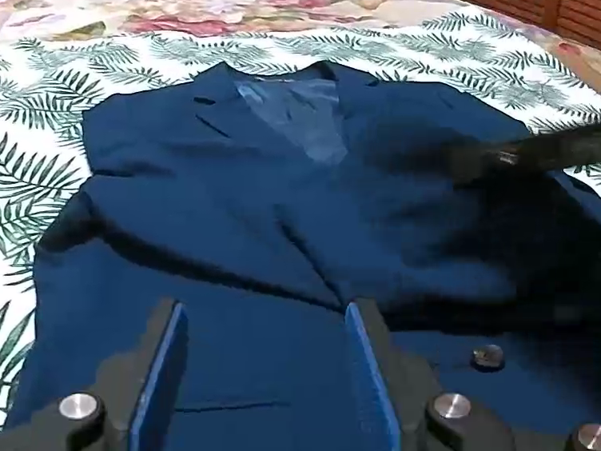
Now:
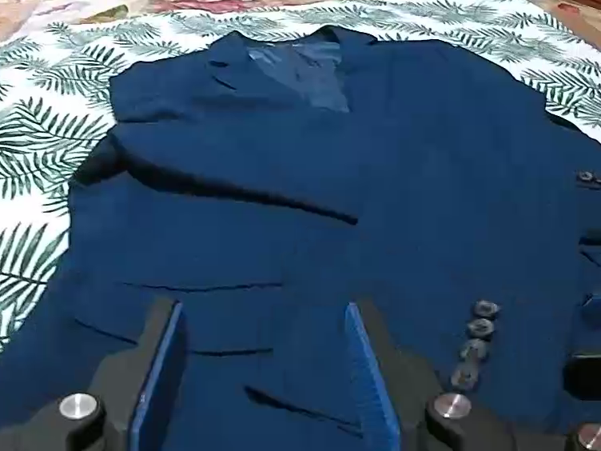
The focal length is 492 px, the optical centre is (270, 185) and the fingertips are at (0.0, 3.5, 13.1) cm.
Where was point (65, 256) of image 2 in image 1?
[31, 348]
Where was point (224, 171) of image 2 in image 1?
[206, 246]
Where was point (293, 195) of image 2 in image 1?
[280, 279]
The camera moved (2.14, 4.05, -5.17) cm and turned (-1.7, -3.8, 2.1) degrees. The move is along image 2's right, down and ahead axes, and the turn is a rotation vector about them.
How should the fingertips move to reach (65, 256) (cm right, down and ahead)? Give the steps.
In image 1: (31, 348)
Lens distortion: too large to triangulate
Estimated depth ≈ 27.9 cm
Right of the camera ≈ -12.5 cm
Down from the camera ≈ 4.3 cm
Offset = (right, down, depth) - fingertips = (-12.5, 4.3, 27.9) - (0.0, 3.5, 13.1) = (-12.5, 0.8, 14.8) cm
Would closing now pinch that exact spot? no
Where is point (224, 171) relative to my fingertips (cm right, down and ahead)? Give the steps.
In image 1: (206, 246)
Lens distortion: small
With the camera's turn undone = (206, 246) rotated by (1.7, 3.8, -2.1) degrees = (241, 233)
Parallax in y = 233 - 171 = 62 px
Pixels from centre = 233 - 185 = 48 px
Depth = (focal length · move down - pixels from centre · move ahead) / parallax = (492 · 4.05 - 48 · (-5.17)) / 62 = (1992.6 - (-248.16)) / 62 = 2240.76 / 62 = 36.1 cm
Right of the camera = (x - centre x) · depth / focal length = (224 - 270) · 36.1 / 492 = -3.4 cm
Down from the camera = (y - centre y) · depth / focal length = (171 - 185) · 36.1 / 492 = -1.0 cm
Offset = (right, down, depth) - fingertips = (-3.4, -1.0, 36.1) - (0.0, 3.5, 13.1) = (-3.4, -4.5, 23.0) cm
Would closing now pinch that exact spot? no
